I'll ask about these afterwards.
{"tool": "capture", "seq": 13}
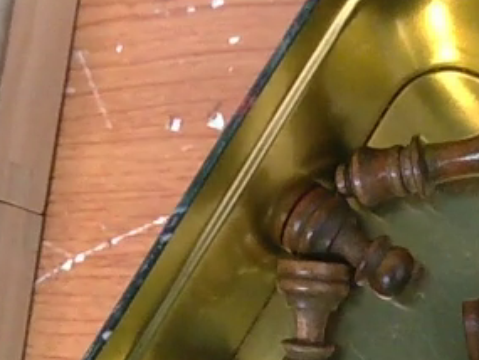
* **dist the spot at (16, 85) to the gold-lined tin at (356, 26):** 4.0 in.
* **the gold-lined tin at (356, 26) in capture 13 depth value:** 4.6 in.
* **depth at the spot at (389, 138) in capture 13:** 5.8 in.
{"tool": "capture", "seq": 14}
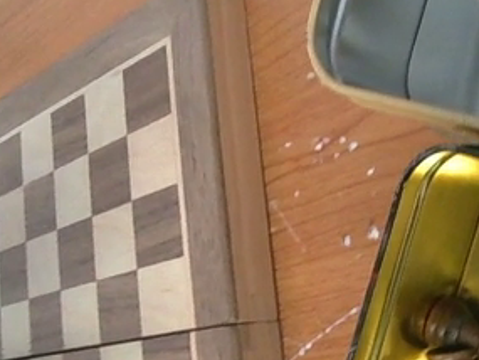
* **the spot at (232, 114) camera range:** 10.6 in.
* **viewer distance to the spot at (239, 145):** 10.5 in.
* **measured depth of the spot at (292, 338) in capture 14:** 9.9 in.
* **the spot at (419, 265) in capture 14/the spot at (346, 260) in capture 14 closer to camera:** The spot at (419, 265) in capture 14.
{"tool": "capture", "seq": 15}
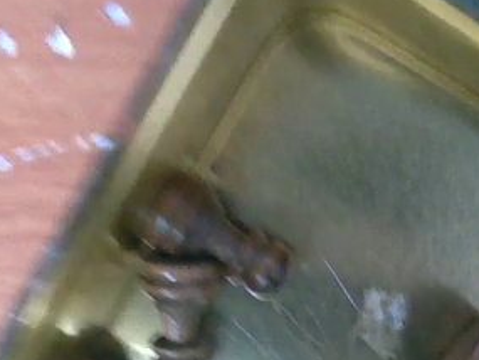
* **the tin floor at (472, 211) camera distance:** 5.1 in.
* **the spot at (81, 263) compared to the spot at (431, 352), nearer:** The spot at (81, 263).
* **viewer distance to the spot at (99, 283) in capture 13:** 6.9 in.
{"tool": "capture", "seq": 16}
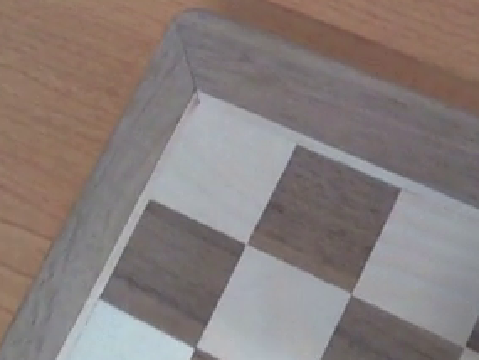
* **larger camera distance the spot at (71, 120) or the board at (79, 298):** The spot at (71, 120).
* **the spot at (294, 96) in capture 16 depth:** 7.1 in.
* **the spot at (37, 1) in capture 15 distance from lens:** 6.0 in.
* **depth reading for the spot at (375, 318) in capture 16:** 6.2 in.
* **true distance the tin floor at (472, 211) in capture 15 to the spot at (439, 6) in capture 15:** 2.2 in.
